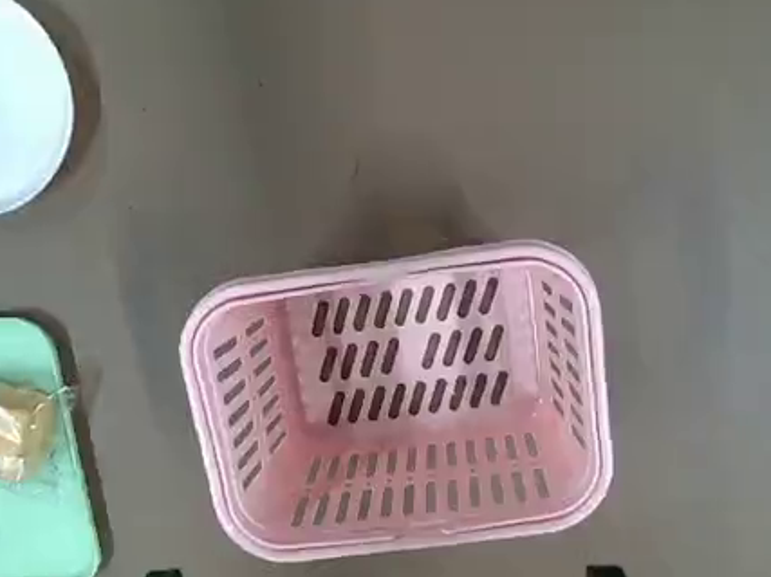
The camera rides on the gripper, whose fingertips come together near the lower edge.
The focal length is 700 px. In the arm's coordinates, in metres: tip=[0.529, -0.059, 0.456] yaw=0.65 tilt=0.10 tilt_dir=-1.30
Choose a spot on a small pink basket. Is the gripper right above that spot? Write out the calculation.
Small pink basket: at (390, 514)
Where the gripper would land: (441, 280)
Offset right in the image ≈ -0.036 m
Offset up in the image ≈ -0.157 m
Image right, in the arm's axes = (cos(yaw), sin(yaw)) = (cos(0.65), sin(0.65)) = (0.796, 0.605)
Image up, in the arm's axes = (-sin(yaw), cos(yaw)) = (-0.605, 0.796)
Move = offset right × image right + offset up × image up = -0.036 × (0.796, 0.605) + (-0.157) × (-0.605, 0.796) = (0.066, -0.147) m
Target = tip + move = (0.529, -0.059) + (0.066, -0.147) = (0.595, -0.206) m
Distance to move = √(0.066² + (-0.147)²) = 0.161 m
Lined up (within 0.02 m)? 0.161 ≥ 0.02, so no
